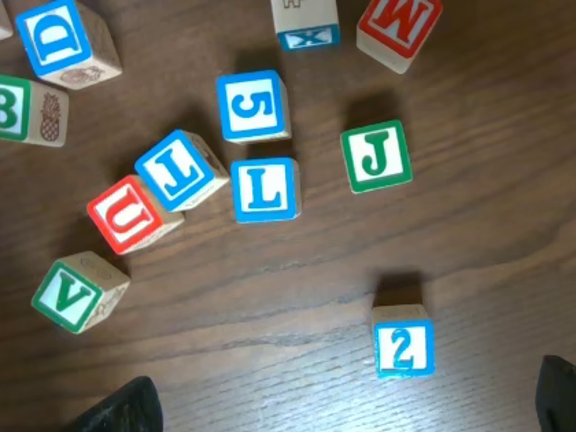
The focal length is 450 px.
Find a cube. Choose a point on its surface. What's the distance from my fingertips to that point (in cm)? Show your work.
Where the fingertips would meet: at (334, 408), depth ~ 9.5 cm
Cube: at (63, 32), depth ~ 21.0 cm
Ahead = object depth - fingertip depth = 21.0 - 9.5 = 11.5 cm
Right of the fingertips ~ -13.0 cm
Down from the fingertips ~ -13.6 cm
Total distance = sqrt(ahead**2 + right**2 + down**2) = sqrt(11.5**2 + (-13.0)**2 + (-13.6)**2) = 22.1 cm
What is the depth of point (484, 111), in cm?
23.8
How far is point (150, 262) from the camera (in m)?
0.25
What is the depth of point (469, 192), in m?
0.24
